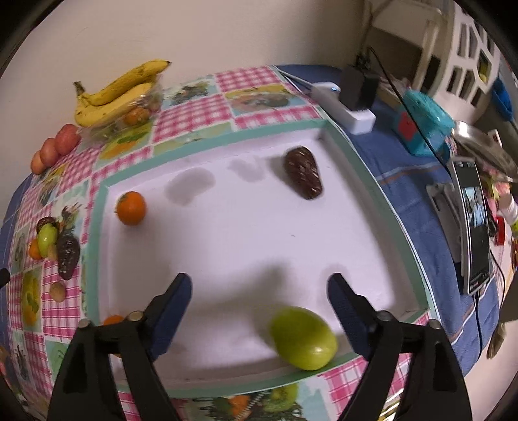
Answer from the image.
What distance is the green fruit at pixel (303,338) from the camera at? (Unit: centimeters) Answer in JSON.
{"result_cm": 10.7}
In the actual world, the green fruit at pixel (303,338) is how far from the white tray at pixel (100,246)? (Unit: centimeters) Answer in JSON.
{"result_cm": 21.8}
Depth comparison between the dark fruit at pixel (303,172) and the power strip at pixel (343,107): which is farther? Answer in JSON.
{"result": "power strip"}
